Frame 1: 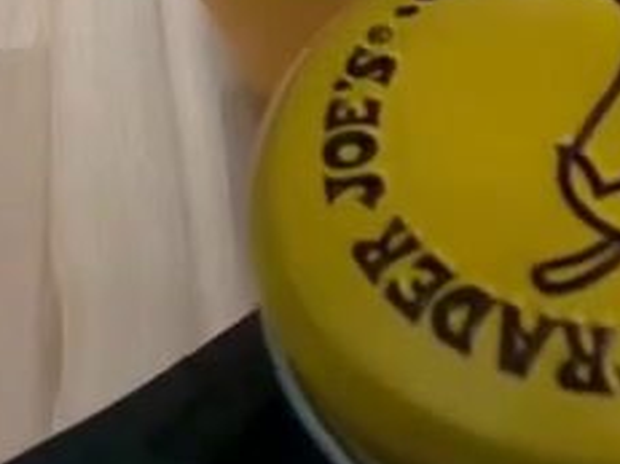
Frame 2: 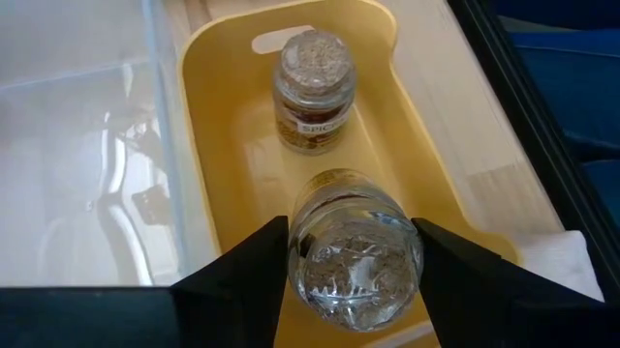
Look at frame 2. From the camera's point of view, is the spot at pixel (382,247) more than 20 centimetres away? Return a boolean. False
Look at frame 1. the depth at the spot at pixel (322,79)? The spot at pixel (322,79) sits about 6.7 centimetres away.
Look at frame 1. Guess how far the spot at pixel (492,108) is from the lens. That's 6.0 centimetres.
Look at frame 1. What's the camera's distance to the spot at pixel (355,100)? Estimated at 6.5 centimetres.
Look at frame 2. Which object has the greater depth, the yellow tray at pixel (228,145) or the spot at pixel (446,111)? Probably the spot at pixel (446,111).
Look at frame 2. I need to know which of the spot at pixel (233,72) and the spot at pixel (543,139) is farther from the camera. That would be the spot at pixel (543,139).
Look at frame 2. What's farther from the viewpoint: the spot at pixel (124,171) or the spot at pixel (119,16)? The spot at pixel (119,16) sits farther back.
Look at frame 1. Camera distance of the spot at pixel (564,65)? The depth is 6.0 centimetres.
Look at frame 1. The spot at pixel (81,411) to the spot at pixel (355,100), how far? About 17.1 centimetres.
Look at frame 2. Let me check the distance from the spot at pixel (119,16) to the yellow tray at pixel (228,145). My estimate is 12.7 centimetres.
